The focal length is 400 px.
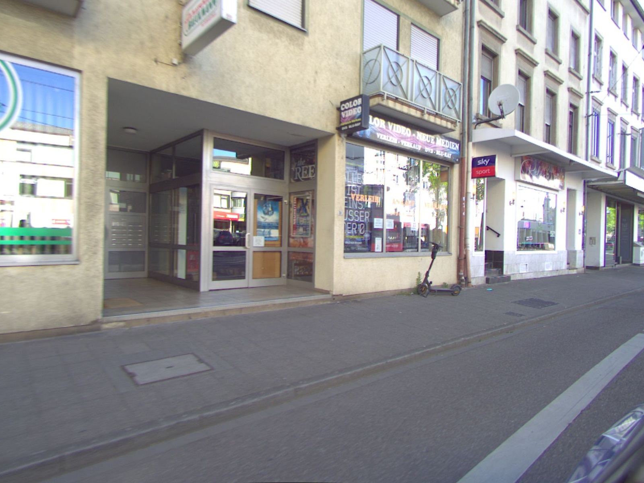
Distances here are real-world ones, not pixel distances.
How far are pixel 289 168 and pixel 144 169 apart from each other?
3678 mm

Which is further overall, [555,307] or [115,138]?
[555,307]

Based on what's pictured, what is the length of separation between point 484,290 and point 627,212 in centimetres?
1939

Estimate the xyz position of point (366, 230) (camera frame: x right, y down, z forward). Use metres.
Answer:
(1.01, -0.24, 9.16)

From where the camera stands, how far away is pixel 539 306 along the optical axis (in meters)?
9.16

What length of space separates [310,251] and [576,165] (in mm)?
12729

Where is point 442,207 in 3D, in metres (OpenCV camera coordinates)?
(3.19, -0.86, 10.93)

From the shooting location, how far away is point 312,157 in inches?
332

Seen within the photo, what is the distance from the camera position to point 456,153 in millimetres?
10518

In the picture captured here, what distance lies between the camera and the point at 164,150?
9455 mm

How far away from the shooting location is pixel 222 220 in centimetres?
1193

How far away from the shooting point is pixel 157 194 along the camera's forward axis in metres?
9.53

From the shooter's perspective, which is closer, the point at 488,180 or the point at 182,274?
the point at 182,274

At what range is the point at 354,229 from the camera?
8780 mm

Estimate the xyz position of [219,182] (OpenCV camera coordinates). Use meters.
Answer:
(-2.02, -1.11, 7.71)

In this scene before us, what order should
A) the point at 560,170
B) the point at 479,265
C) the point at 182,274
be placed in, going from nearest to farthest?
the point at 182,274
the point at 479,265
the point at 560,170

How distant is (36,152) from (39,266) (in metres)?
1.43

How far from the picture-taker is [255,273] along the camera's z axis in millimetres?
8424

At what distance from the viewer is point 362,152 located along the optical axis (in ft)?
31.0

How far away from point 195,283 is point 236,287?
0.81 meters

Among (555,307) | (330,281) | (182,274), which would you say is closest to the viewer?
(330,281)

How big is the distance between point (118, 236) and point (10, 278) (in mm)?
4975
